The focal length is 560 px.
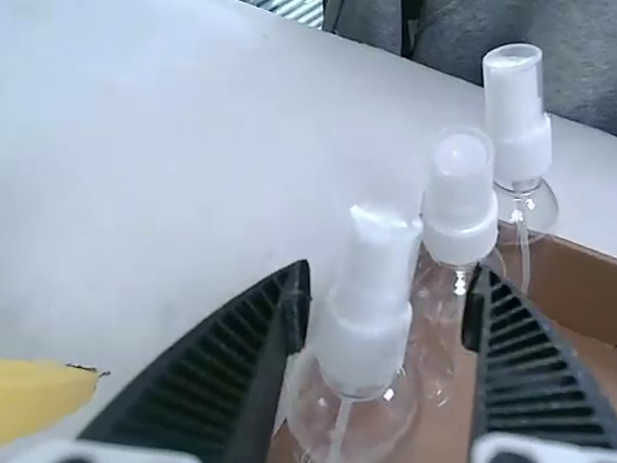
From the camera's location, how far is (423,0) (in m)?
0.464

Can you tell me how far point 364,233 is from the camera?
5.00 inches

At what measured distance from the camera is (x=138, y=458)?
3.03 inches

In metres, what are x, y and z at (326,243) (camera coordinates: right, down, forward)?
(0.010, 0.007, 0.333)

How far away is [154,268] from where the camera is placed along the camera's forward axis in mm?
320

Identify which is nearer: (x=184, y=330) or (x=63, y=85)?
(x=184, y=330)

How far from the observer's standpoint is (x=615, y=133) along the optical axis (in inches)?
16.22

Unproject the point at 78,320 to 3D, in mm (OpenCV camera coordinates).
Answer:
(-116, 45, 296)

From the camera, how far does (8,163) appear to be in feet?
1.267

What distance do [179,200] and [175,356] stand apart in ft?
0.869

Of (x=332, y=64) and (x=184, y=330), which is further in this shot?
(x=332, y=64)

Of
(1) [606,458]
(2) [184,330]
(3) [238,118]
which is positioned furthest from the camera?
(3) [238,118]

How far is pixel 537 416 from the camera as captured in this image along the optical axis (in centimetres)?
8.6

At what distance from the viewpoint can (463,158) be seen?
0.499ft

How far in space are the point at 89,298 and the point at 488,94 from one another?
0.228m

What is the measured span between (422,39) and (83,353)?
366 mm

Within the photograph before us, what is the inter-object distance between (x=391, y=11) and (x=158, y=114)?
0.709 feet

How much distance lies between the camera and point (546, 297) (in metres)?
0.266

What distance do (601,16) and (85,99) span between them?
377mm

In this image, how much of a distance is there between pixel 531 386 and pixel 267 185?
0.955ft

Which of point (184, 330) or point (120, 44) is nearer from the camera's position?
point (184, 330)

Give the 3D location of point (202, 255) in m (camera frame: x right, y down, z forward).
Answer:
(-0.060, 0.014, 0.326)

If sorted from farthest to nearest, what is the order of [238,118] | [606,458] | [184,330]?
[238,118] → [184,330] → [606,458]
